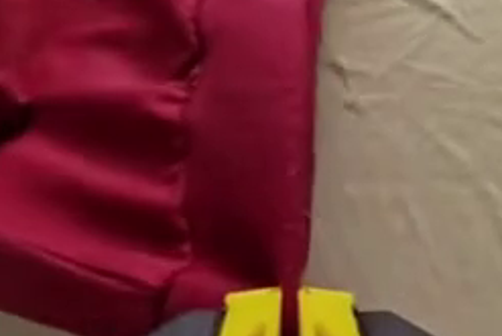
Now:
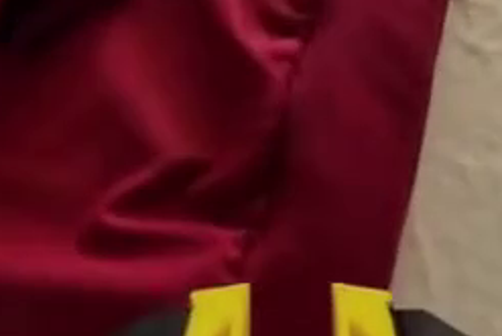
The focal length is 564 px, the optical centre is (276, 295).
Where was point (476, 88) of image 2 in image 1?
[358, 136]
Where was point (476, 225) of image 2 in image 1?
[366, 236]
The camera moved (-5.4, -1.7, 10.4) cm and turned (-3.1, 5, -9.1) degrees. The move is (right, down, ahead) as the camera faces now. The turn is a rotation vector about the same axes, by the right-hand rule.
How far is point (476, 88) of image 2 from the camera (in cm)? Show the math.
In image 1: (358, 136)
Lens distortion: too large to triangulate
Depth by eye ≈ 24.1 cm
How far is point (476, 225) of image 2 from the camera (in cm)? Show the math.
In image 1: (366, 236)
Lens distortion: too large to triangulate
Depth by eye ≈ 22.9 cm
